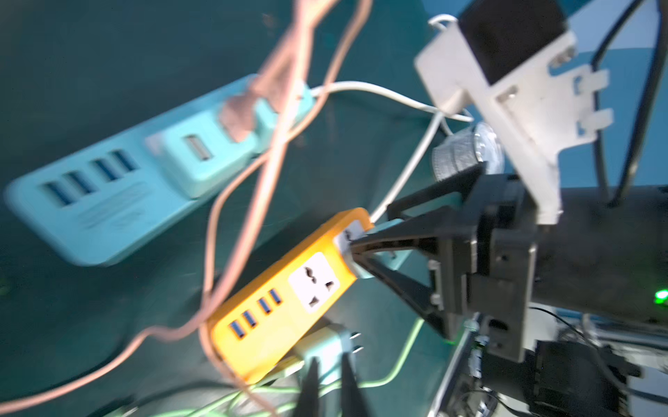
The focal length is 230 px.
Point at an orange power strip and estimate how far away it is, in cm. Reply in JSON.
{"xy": [263, 320], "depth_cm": 16.0}
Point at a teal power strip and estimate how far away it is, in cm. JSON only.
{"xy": [98, 202], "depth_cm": 12.1}
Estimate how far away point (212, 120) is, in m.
0.111
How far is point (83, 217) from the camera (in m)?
0.117
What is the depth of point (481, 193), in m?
0.120
